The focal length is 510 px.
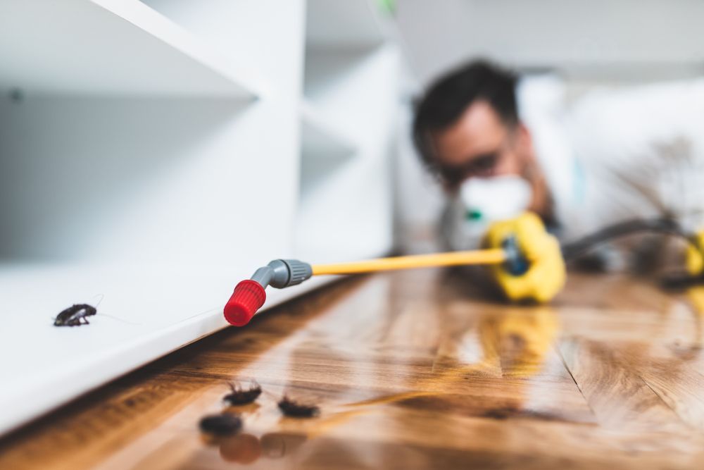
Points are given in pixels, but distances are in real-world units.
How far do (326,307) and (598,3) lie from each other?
2695 mm

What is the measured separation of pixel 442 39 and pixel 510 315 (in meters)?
2.28

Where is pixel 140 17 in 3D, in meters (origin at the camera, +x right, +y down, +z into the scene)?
(-0.21, -0.21, 0.50)

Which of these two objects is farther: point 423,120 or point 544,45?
point 544,45

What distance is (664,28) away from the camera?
278 cm

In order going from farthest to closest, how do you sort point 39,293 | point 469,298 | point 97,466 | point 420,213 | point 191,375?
1. point 420,213
2. point 469,298
3. point 39,293
4. point 191,375
5. point 97,466

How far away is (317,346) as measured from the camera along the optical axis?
1.94 feet

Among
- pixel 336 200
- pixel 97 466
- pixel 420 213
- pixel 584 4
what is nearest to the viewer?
pixel 97 466

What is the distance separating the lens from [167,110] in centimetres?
83

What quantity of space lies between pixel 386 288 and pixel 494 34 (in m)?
2.42

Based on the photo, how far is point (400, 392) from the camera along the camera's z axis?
430 millimetres

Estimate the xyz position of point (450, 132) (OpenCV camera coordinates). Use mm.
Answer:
(309, -321, 1584)

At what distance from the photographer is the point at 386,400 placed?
0.41m

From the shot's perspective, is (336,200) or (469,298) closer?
(469,298)

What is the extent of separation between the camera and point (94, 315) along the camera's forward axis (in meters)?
0.46

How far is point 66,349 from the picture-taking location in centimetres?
35

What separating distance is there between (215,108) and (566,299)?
76cm

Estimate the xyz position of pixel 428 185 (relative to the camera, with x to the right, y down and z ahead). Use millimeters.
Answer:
(459, -296, 3049)

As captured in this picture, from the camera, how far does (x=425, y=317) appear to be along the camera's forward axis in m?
0.79

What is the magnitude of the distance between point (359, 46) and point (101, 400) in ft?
4.71

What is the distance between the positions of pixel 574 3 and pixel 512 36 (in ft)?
1.21

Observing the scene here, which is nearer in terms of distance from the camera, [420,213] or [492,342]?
[492,342]

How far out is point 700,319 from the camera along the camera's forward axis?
82cm
